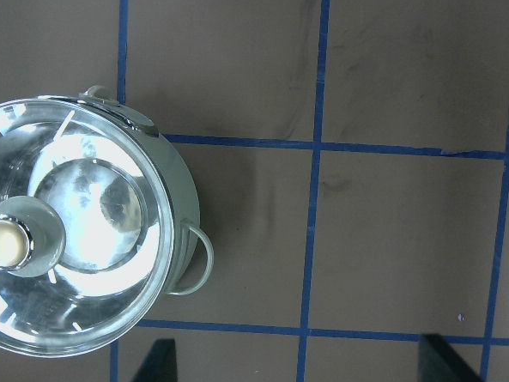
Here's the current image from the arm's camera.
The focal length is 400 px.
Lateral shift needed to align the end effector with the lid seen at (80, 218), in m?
0.204 m to the left

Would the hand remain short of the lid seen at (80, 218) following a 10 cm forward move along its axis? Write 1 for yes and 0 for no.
1

